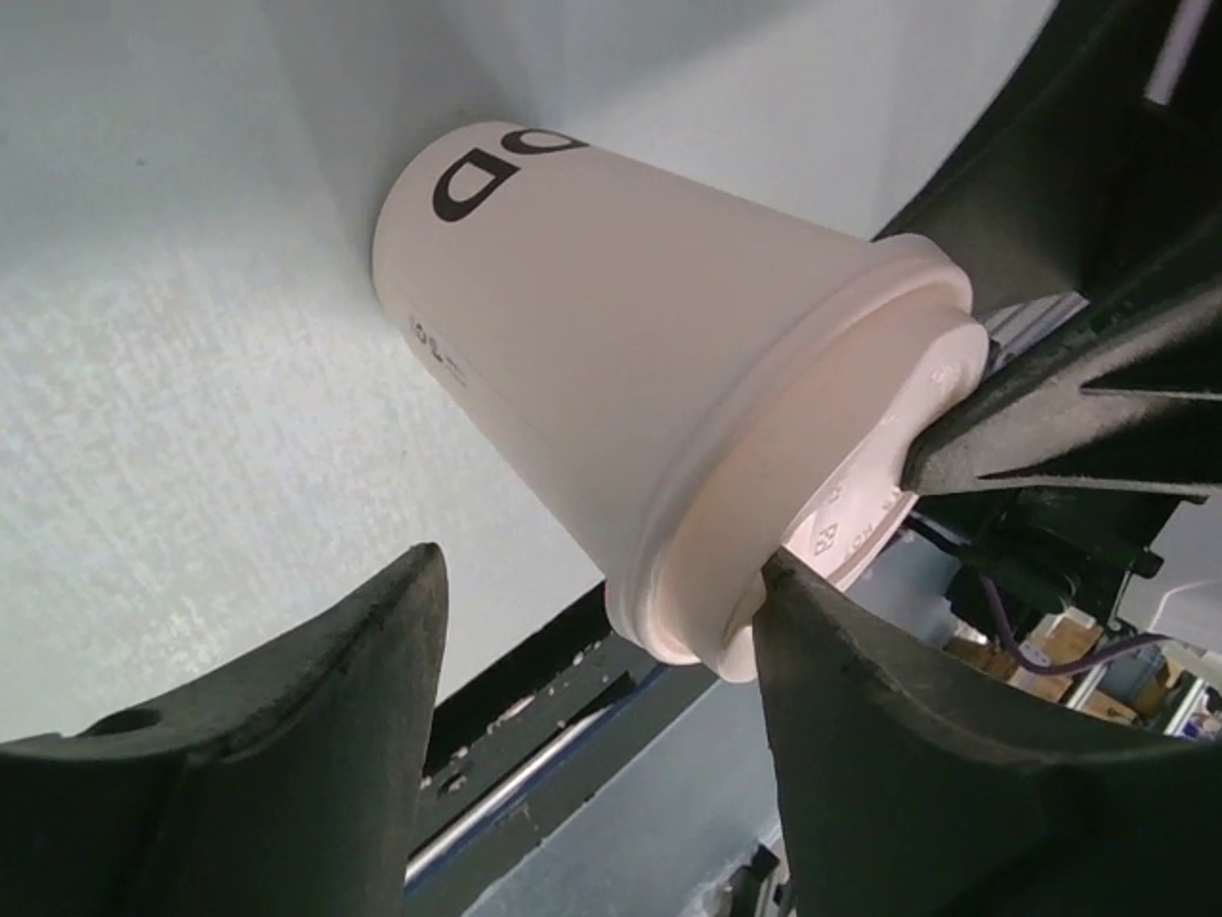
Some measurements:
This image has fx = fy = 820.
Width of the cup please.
2.8 in
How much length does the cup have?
4.3 in
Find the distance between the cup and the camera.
4.9 in
